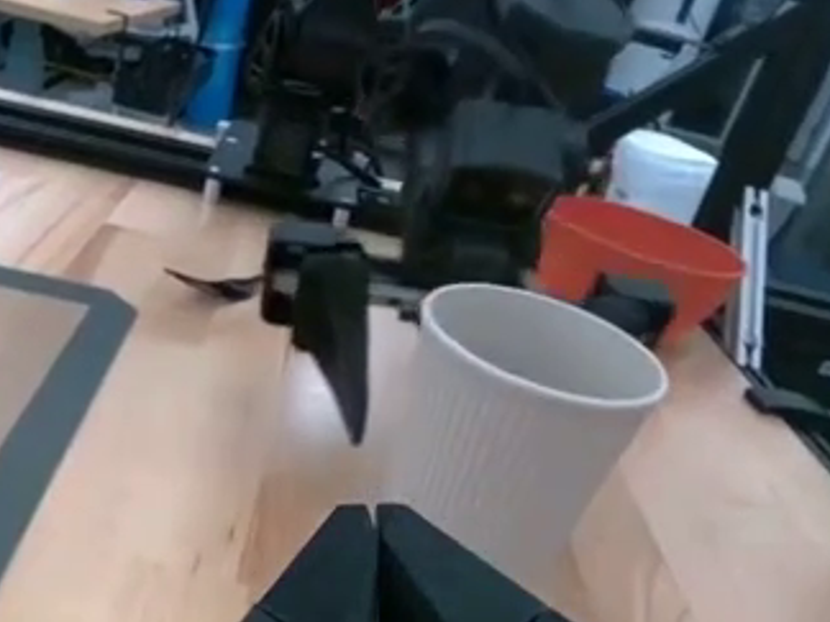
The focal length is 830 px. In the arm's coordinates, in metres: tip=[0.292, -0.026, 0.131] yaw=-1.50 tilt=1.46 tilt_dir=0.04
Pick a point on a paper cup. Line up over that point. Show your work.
Paper cup: pixel (536, 444)
Going straight down, the gripper lands: below the picture
Gap right in the picture ≈ 0.076 m
Gap up in the picture ≈ 0.138 m
Picture right, in the arm's axes = (cos(yaw), sin(yaw)) = (cos(-1.50), sin(-1.50)) = (0.071, -0.997)
Picture up, in the arm's axes = (-sin(yaw), cos(yaw)) = (0.997, 0.071)
Move = gap right * picture right + gap up * picture up = 0.076 * (0.071, -0.997) + 0.138 * (0.997, 0.071) = (0.143, -0.066) m
New position = tip + move = (0.292, -0.026) + (0.143, -0.066) = (0.435, -0.092) m
Distance to move = sqrt(0.143^2 + (-0.066)^2) = 0.157 m
Already lined up (within 0.02 m)? 0.157 >= 0.02, so no
